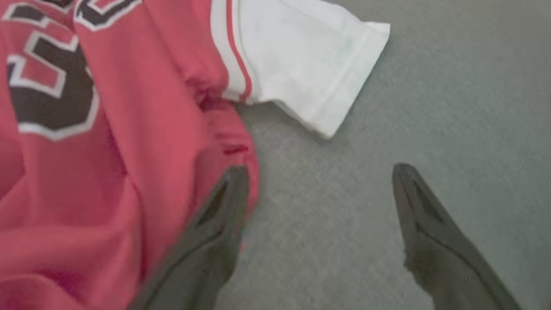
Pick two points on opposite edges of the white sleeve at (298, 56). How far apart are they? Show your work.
Physical size ≈ 8.3 cm
Edge pixels: (236, 30), (362, 83)
Size in pixels = √((362 − 236)² + (83 − 30)²) = 137 px
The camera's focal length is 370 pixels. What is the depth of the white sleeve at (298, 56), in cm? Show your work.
Distance = focal length × physical size ÷ size in pixels = 370 × 8.3 ÷ 137 = 22.4 cm
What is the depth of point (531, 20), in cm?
37.2
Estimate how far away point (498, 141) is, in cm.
25.6
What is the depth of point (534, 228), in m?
0.234
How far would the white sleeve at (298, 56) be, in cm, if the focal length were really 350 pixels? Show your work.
Distance = focal length × physical size ÷ size in pixels = 350 × 8.3 ÷ 137 = 21.2 cm
